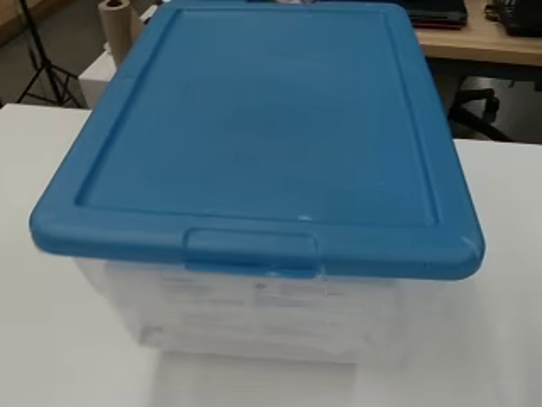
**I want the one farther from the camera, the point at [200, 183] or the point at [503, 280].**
The point at [503, 280]

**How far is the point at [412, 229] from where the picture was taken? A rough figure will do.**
Approx. 33 centimeters

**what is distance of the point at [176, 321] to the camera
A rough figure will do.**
Approx. 44 centimeters

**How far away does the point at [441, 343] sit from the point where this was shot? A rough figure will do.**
Approx. 51 centimeters

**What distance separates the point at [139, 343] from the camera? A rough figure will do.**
Approx. 48 centimeters

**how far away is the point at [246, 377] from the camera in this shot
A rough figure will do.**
Approx. 48 centimeters

